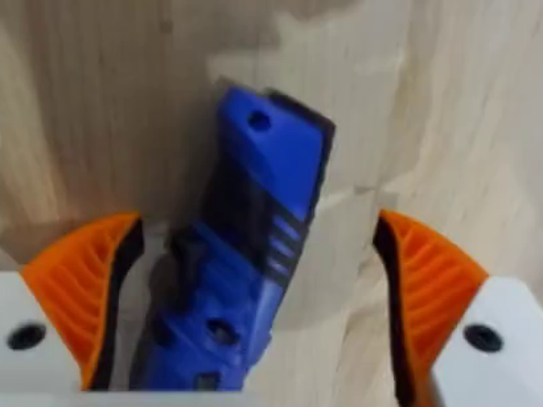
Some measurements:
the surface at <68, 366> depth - 0.125 m.
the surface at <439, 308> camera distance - 0.155 m.
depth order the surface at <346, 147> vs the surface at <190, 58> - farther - The surface at <346, 147>.
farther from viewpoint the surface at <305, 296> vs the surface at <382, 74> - The surface at <305, 296>.
